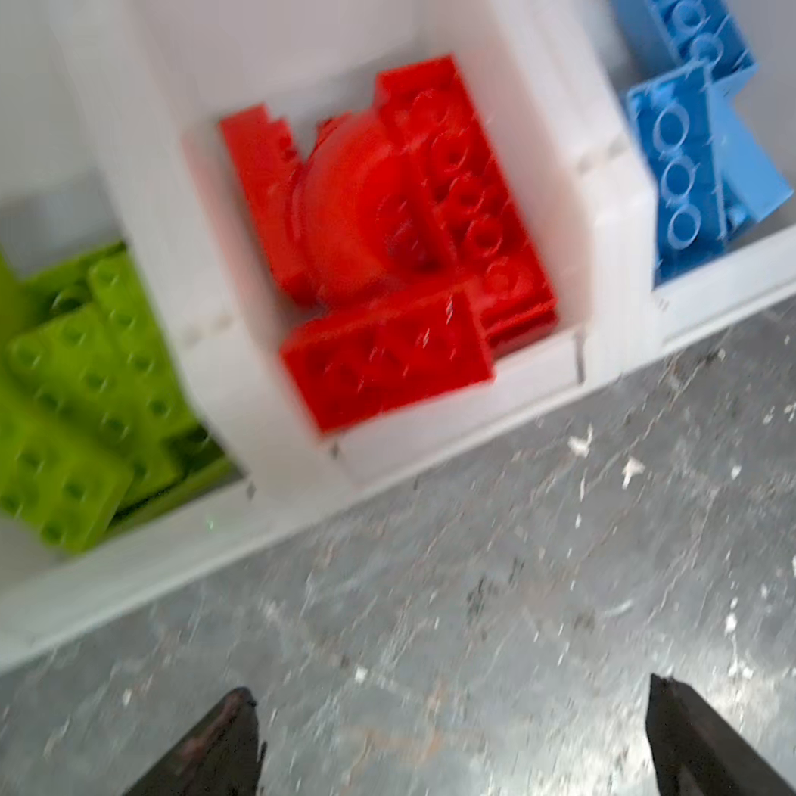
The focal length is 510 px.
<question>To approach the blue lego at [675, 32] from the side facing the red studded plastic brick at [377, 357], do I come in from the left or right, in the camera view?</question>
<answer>left</answer>
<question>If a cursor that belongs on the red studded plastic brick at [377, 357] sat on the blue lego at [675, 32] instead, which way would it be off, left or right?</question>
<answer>right</answer>
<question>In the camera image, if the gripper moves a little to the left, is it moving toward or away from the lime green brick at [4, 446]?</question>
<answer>toward</answer>
